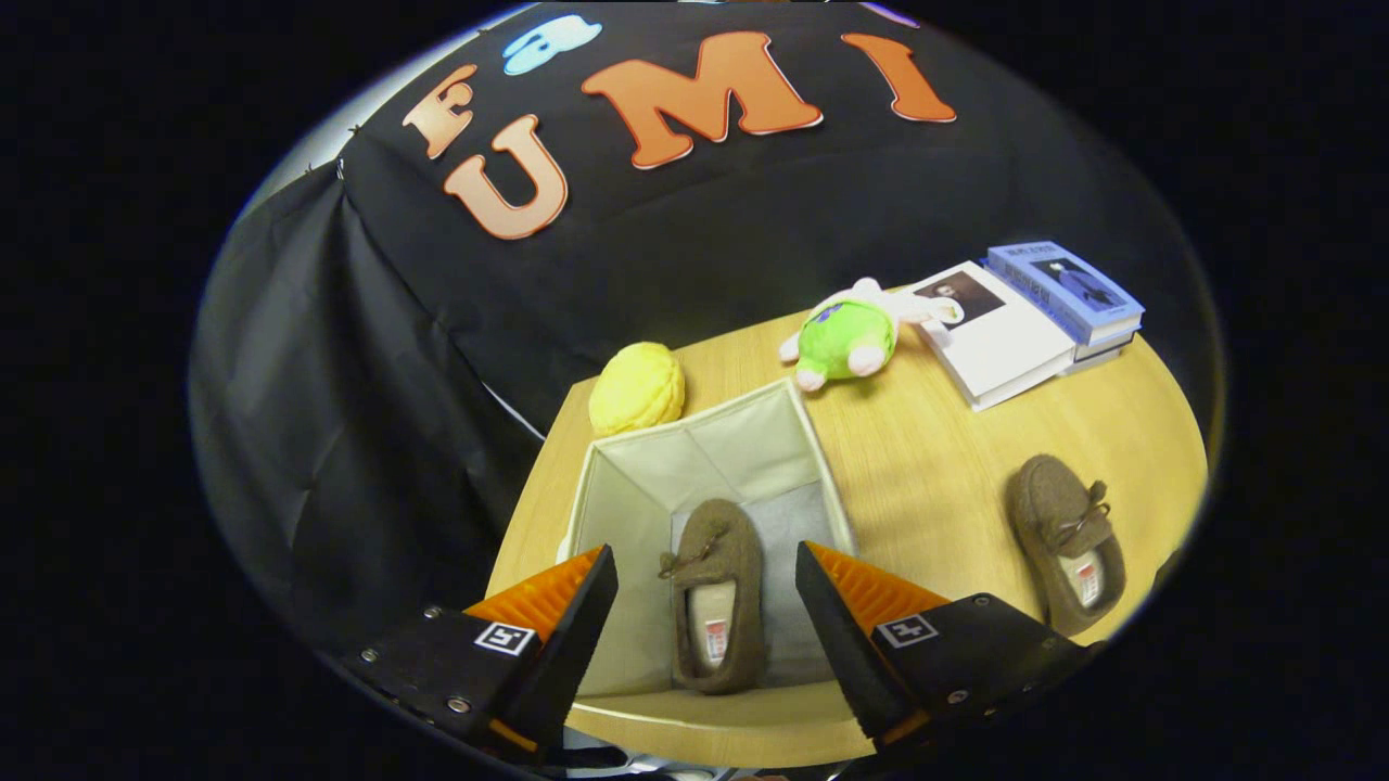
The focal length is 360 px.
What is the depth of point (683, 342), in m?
0.800
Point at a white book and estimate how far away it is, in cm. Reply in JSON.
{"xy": [1005, 348], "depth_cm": 30.6}
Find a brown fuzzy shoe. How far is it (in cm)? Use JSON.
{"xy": [716, 562], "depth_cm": 31.9}
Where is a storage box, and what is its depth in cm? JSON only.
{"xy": [740, 453], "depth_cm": 30.9}
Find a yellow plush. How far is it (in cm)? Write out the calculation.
Pixel: (638, 388)
Endpoints: (590, 396), (683, 376)
Size in pixels = √((683 - 590)² + (396 - 376)²) = 95 px
Physical size ≈ 14.1 cm
Depth = focal length × physical size / size in pixels = 360 × 14.1 / 95 = 53.4 cm
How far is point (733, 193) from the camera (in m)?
0.536
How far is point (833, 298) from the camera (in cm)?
40.5
